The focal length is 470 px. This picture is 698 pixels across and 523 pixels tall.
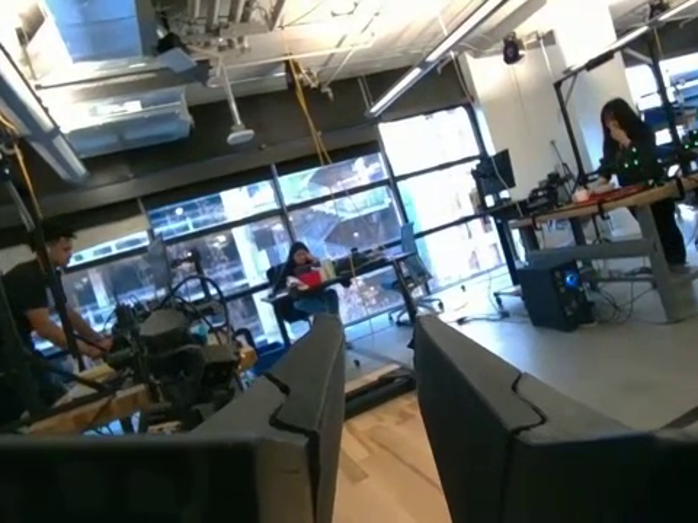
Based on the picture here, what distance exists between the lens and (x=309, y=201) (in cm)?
502.4

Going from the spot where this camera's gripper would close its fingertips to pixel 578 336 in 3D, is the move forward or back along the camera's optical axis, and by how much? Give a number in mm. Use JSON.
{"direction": "forward", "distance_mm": 3234}

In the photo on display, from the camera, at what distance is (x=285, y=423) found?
0.199 feet

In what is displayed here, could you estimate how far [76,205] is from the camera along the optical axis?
437.9 centimetres

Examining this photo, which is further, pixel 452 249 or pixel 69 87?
pixel 452 249

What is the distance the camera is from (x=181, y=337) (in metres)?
0.603

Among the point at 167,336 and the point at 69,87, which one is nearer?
the point at 167,336

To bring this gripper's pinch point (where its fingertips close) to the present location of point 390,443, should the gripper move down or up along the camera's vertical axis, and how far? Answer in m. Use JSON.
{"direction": "down", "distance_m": 0.234}

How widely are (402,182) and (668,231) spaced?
2.625m

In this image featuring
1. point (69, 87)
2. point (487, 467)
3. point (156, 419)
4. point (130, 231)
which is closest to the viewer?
point (487, 467)

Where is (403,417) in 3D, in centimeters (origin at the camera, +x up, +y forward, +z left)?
(-24.0, 72.7, -8.4)

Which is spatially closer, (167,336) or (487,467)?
(487,467)

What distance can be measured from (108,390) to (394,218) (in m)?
3.952

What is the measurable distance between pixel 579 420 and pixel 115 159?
16.657 feet

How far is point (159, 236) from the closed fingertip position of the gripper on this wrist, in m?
4.866

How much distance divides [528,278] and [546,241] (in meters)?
0.779

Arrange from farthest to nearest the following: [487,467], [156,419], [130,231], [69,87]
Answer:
[130,231] → [69,87] → [156,419] → [487,467]

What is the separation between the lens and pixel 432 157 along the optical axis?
5.358 meters

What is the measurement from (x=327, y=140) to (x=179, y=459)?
5254 mm

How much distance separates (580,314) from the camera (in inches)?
139.03

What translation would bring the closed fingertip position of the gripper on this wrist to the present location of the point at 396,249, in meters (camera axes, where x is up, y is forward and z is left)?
(0.153, 5.031, -0.503)

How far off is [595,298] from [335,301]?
93.23 inches

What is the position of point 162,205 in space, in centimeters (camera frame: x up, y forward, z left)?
(55.1, 463.1, 183.6)

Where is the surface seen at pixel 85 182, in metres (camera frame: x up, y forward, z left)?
(0.746, 4.407, 2.481)

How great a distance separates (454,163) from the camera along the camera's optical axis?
5381 millimetres

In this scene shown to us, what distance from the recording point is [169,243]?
15.170 ft

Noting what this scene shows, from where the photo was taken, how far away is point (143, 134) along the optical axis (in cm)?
428.3
